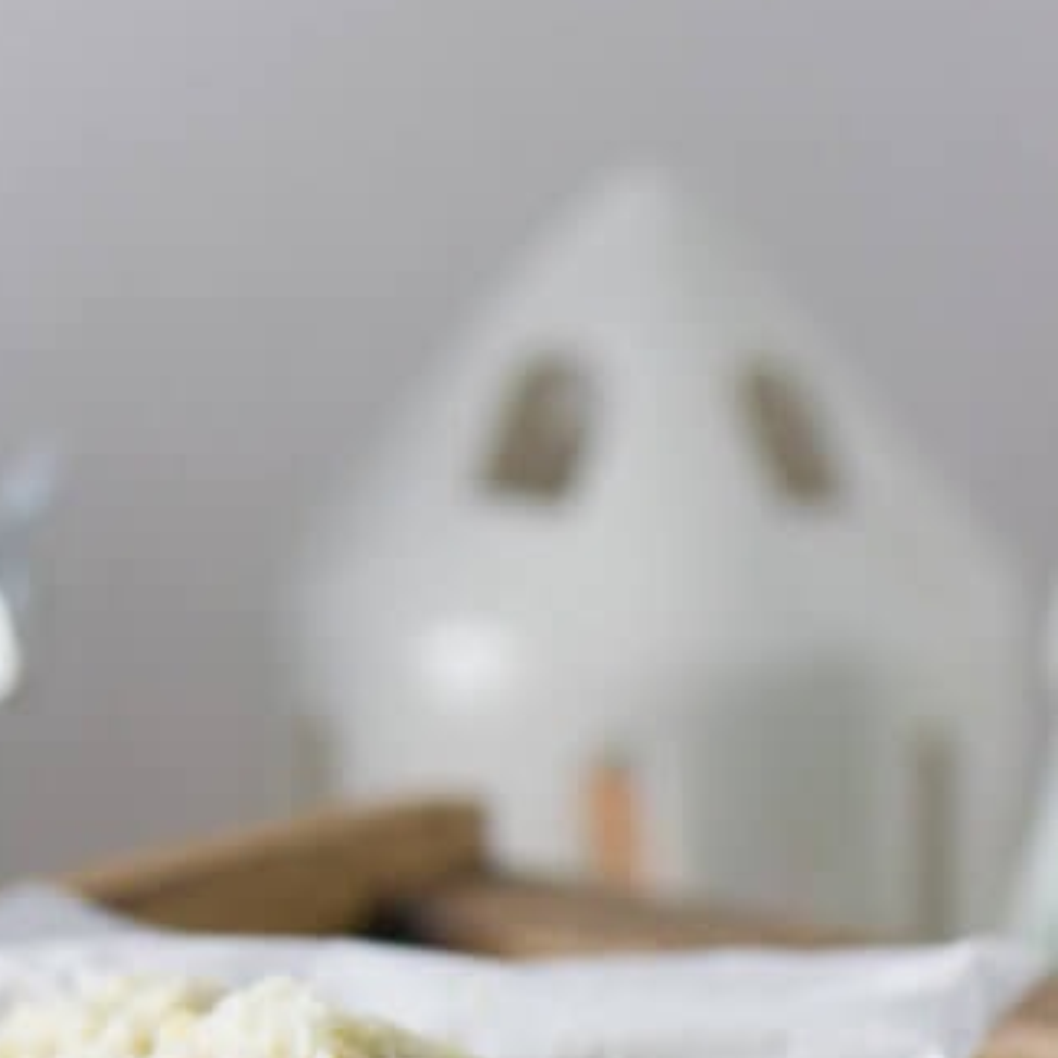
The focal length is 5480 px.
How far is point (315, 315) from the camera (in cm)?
99.0
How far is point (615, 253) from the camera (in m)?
0.85
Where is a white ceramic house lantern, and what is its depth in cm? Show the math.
Location: (671, 595)
Endpoints: (416, 403), (1007, 863)
Size in the image = sqrt((1007 - 416)^2 + (863 - 403)^2) = 749 px
Real size ≈ 11.5 cm
Depth = focal length * real size / size in the image = 5480 * 11.5 / 749 = 84.1 cm
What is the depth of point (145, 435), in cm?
97.6
